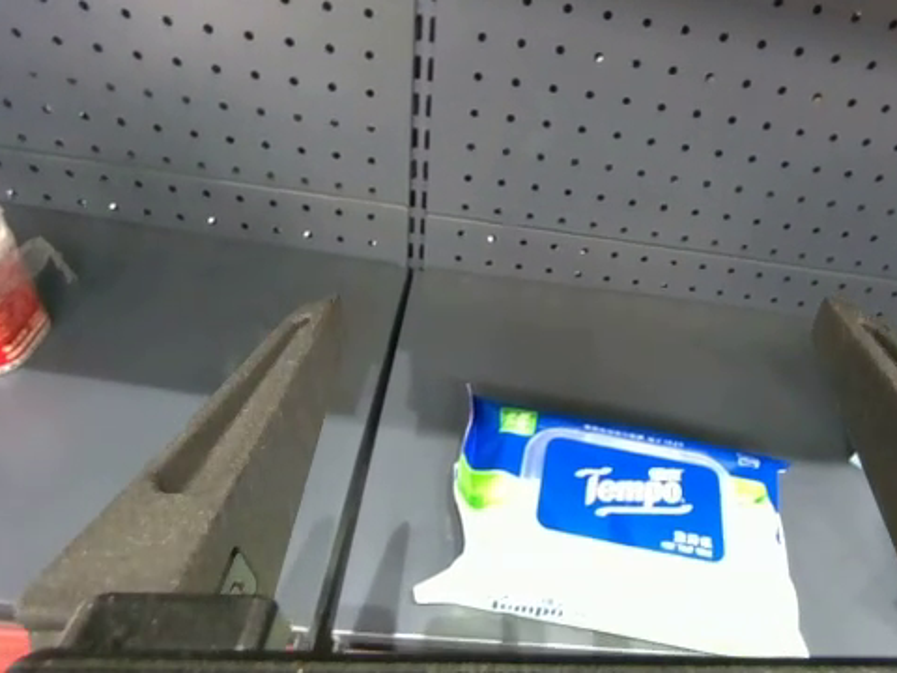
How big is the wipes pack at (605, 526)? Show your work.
True span ≈ 17.4 cm
Opposite edges: (457, 501), (785, 558)
Span in pixels = √((785 − 457)² + (558 − 501)²) = 333 px
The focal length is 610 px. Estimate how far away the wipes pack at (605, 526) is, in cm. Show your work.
Depth = focal length × true span / span in pixels = 610 × 17.4 / 333 = 31.9 cm
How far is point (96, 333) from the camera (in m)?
0.401
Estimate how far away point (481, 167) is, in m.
0.446
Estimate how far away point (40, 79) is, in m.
0.407
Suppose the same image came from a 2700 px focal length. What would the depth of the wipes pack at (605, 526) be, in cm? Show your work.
Depth = focal length × true span / span in pixels = 2700 × 17.4 / 333 = 141.1 cm
